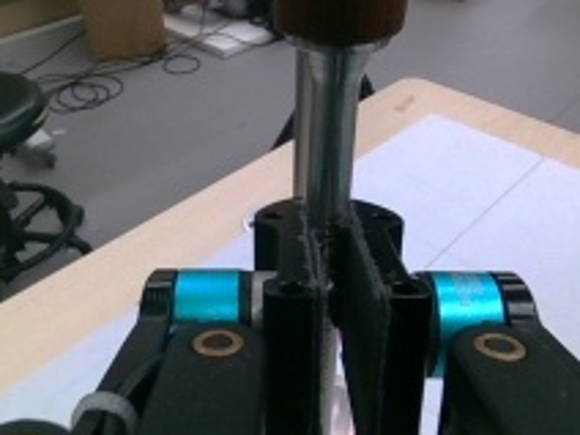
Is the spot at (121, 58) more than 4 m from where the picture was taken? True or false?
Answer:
false
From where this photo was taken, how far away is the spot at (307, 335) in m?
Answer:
0.08
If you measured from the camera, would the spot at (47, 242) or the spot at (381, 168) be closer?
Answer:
spot at (381, 168)
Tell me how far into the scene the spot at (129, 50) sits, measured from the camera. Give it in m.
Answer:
2.32
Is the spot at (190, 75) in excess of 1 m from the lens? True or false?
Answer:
true
